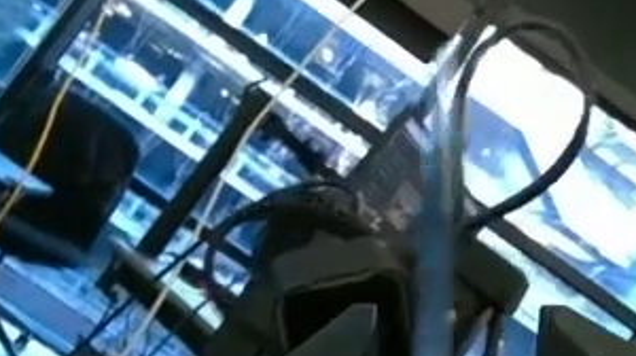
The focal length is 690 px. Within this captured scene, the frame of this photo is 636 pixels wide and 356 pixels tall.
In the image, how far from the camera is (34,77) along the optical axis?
11.196ft

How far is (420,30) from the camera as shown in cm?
332.7

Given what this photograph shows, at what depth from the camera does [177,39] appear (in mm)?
3417

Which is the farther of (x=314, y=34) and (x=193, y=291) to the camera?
(x=314, y=34)

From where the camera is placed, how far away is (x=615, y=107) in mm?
3302

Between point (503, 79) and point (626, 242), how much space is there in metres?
1.08

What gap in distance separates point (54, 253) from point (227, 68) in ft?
3.76

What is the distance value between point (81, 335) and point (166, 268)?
195.6cm

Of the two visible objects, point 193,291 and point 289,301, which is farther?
point 193,291

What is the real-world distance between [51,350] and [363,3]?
2121 mm

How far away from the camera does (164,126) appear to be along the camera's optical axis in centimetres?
337.9

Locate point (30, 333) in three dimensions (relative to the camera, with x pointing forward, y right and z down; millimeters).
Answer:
(3074, -1229, 677)

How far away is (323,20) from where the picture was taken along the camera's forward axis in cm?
337.8

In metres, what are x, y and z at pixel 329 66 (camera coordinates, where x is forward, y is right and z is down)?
(3.353, 0.067, -0.532)

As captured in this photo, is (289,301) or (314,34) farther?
(314,34)

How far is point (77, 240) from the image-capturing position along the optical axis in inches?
118.02

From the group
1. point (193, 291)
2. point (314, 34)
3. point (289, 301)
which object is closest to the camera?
point (289, 301)

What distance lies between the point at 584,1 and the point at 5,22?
9.193 ft

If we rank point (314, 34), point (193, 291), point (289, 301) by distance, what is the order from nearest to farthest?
point (289, 301) < point (193, 291) < point (314, 34)

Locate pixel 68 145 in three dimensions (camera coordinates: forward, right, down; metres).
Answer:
(3.169, -1.085, -0.140)

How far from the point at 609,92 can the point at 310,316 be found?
3394mm

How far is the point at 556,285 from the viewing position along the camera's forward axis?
3.45 metres

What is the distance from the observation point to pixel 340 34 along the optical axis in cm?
336.4
